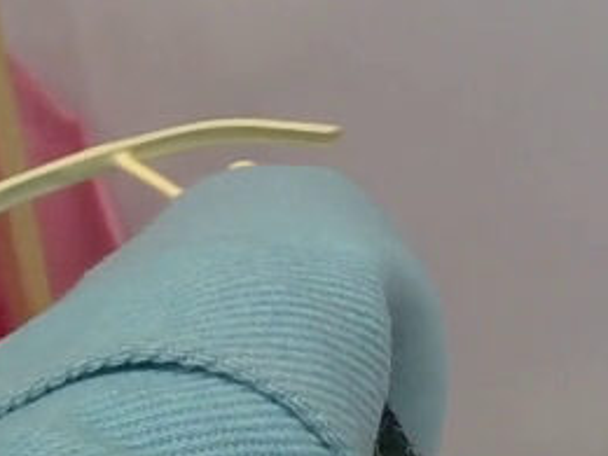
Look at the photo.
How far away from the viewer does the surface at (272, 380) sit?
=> 98 mm.
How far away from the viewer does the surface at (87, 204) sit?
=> 683 mm.
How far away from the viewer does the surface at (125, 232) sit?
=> 712 mm.
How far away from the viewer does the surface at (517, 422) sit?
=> 800 mm.
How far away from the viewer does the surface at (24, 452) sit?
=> 89 mm.
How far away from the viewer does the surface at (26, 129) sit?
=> 656 mm.
